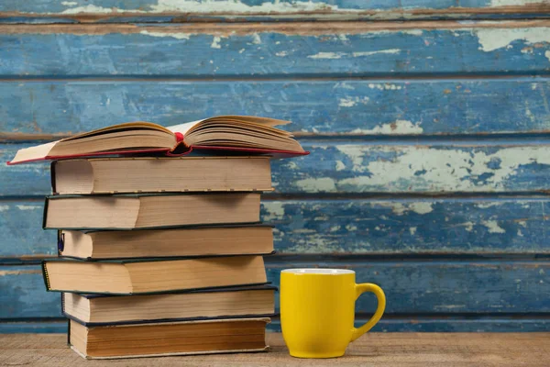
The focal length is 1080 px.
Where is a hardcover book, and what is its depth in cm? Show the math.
Pixel: (152, 274)
Edge pixels: (44, 278), (264, 271)
Span in the image = √((264 − 44)² + (278 − 271)²) = 220 px
Physical span ≈ 24.3 cm
Depth = focal length × physical span / span in the image = 1080 × 24.3 / 220 = 119.3 cm
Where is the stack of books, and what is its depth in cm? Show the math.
Pixel: (158, 249)
Edge pixels: (12, 163), (273, 309)
Span in the image = √((273 − 12)² + (309 − 163)²) = 299 px
Physical span ≈ 33.0 cm
Depth = focal length × physical span / span in the image = 1080 × 33.0 / 299 = 119.2 cm
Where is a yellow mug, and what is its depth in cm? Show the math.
Pixel: (323, 310)
Edge pixels: (281, 327), (380, 288)
Span in the image = √((380 − 281)² + (327 − 288)²) = 106 px
Physical span ≈ 11.6 cm
Depth = focal length × physical span / span in the image = 1080 × 11.6 / 106 = 118.2 cm
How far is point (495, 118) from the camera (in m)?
1.428
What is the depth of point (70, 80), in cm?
143.2
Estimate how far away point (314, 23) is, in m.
1.438
